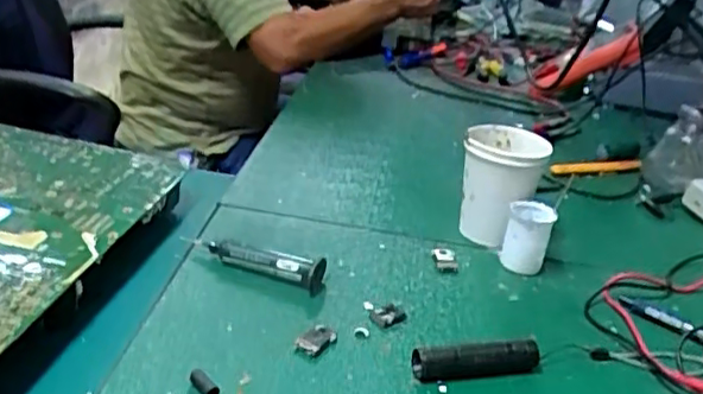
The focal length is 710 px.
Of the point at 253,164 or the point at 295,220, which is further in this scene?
the point at 253,164

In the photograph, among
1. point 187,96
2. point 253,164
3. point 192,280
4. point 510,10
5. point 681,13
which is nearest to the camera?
point 192,280

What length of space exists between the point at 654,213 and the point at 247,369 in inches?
19.00

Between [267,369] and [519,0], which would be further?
[519,0]

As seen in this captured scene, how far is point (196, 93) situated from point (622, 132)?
2.274ft

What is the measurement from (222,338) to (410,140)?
1.388ft

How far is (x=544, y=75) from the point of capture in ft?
3.559

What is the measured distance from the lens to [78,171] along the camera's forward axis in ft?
1.917

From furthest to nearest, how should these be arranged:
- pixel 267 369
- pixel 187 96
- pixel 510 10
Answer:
1. pixel 510 10
2. pixel 187 96
3. pixel 267 369

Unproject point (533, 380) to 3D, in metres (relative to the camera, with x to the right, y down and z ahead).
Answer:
(0.119, 0.120, 0.465)

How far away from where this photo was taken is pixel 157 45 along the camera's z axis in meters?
1.151

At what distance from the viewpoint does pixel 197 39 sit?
3.634 ft

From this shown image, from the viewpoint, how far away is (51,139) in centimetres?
62.1

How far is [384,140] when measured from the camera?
811 millimetres

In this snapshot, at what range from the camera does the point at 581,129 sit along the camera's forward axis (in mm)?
949

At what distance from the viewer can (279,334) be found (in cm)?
47.4

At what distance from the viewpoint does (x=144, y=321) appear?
0.465 metres

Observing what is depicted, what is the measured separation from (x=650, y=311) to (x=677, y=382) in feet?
0.263

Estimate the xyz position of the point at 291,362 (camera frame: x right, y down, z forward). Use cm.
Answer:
(-3.8, 10.5, 44.9)

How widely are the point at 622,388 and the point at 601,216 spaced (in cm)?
28.4

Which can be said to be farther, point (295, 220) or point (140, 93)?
point (140, 93)

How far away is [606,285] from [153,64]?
85.6 centimetres

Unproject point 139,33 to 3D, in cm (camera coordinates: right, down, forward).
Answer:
(-35.2, -27.1, 118.1)
